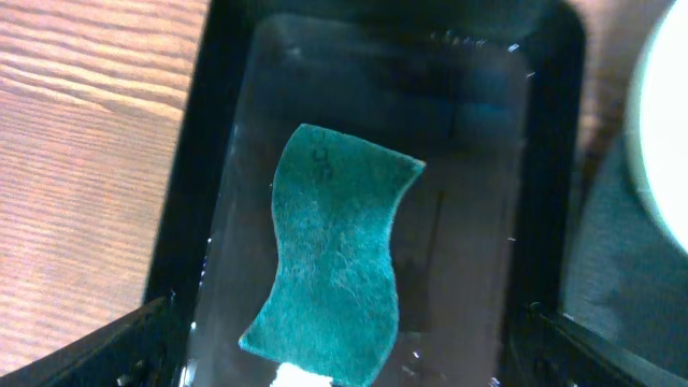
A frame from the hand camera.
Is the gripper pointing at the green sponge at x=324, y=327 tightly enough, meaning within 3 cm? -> No.
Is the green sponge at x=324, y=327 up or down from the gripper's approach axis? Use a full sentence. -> To aim directly at the green sponge at x=324, y=327, the end effector must shift, in its own frame, down.
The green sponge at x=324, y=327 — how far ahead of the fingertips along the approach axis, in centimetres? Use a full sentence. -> Along where the gripper points, the separation between its tips and the green sponge at x=324, y=327 is 5.2 cm.
